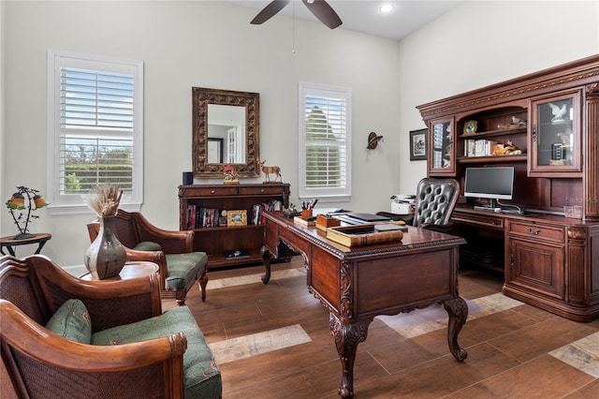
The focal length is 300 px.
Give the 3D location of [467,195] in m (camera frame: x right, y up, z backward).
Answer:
(2.07, 0.05, -3.76)

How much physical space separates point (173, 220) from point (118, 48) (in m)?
2.17

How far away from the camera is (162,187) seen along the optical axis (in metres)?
3.90

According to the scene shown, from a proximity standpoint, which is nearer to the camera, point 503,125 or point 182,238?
point 182,238

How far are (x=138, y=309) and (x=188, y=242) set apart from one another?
4.46 feet

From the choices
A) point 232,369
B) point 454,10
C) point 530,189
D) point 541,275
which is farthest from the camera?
point 454,10

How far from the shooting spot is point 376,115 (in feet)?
16.9

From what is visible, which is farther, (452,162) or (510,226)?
(452,162)

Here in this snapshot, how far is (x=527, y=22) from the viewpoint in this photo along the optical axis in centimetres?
348

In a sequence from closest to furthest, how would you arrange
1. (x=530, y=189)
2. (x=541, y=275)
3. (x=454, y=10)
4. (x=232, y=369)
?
(x=232, y=369)
(x=541, y=275)
(x=530, y=189)
(x=454, y=10)

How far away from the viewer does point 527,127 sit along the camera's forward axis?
3.09m

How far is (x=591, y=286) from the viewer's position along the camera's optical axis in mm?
2484

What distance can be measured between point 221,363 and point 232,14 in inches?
166

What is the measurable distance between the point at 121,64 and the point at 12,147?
146cm

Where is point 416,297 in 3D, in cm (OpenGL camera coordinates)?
(66, -56, -173)

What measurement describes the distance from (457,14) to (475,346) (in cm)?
434

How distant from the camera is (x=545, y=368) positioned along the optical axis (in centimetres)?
187

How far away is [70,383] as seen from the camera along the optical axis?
3.17 ft

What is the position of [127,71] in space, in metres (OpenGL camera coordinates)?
(-2.07, 1.54, -3.68)

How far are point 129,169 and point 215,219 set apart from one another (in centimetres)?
120

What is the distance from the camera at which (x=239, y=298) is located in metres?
2.96

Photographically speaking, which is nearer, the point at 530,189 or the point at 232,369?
the point at 232,369

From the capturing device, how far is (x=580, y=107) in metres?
2.65
